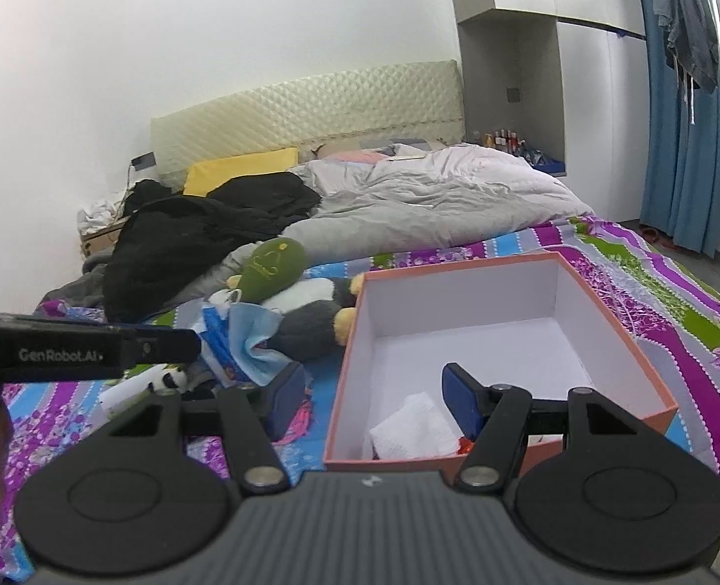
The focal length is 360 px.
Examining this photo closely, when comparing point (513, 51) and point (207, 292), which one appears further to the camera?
point (513, 51)

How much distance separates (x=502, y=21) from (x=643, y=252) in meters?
1.624

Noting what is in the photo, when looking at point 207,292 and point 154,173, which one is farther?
point 154,173

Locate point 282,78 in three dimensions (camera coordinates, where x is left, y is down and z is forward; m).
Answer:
(0.447, -1.204, 1.795)

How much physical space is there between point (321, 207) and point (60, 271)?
4.990 feet

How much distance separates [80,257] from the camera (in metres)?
1.623

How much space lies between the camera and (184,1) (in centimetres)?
148.0

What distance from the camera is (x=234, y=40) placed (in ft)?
5.435

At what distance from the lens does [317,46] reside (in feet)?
5.672

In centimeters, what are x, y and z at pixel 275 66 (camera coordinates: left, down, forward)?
(48.7, -127.1, 175.9)

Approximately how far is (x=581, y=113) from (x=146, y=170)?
2.541 m

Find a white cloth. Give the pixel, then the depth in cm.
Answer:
(412,427), 38.2 cm

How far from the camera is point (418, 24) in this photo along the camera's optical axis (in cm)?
169.6

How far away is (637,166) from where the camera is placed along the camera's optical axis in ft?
5.638

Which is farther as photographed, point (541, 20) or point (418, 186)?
point (541, 20)

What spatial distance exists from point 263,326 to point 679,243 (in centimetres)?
234.6

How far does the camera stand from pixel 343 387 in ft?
1.135

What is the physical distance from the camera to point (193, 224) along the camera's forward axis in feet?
2.551
